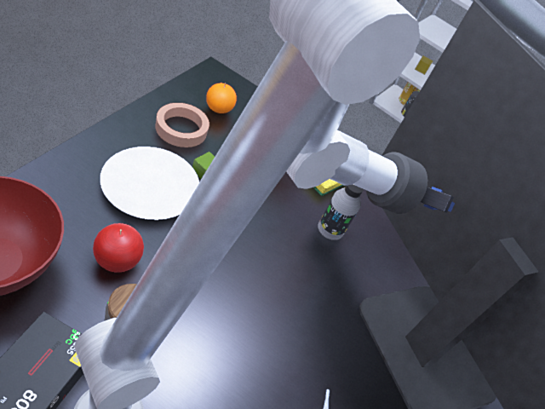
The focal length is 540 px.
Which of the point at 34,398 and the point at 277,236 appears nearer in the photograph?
the point at 34,398

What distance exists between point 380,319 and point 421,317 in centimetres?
8.2

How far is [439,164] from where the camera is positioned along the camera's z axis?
2.675ft

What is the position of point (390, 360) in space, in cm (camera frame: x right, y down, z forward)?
(18.7, 24.6, 85.3)

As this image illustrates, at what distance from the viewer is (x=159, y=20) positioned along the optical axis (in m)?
2.515

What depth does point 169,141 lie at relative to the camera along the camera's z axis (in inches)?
40.94

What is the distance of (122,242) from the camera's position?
2.588ft

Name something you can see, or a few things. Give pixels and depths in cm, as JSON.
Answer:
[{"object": "bottle", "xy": [341, 212], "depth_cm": 94.5}, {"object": "plate", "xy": [148, 182], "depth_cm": 96.0}]

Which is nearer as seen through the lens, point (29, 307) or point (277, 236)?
point (29, 307)

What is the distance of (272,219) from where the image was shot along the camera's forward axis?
3.250ft

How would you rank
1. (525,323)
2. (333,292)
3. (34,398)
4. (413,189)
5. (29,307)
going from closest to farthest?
1. (413,189)
2. (34,398)
3. (525,323)
4. (29,307)
5. (333,292)

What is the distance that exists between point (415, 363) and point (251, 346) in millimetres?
267

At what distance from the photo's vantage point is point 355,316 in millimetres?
901

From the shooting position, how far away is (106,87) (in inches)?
83.15

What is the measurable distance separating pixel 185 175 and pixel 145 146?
3.72 inches

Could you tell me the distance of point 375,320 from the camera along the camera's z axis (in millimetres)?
895

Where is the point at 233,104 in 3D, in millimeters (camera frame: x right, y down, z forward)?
(-81, -209, 1124)

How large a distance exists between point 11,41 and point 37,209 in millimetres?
1623
